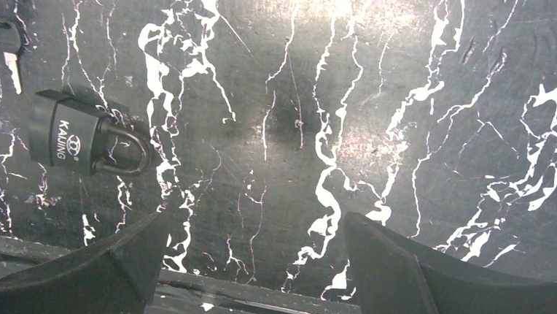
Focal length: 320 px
If the photo is cropped starting at the upper edge, would the key at (7, 33) be removed before the padlock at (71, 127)?
yes
Would cropping away the left half of this picture keep the key at (7, 33) in view?
no
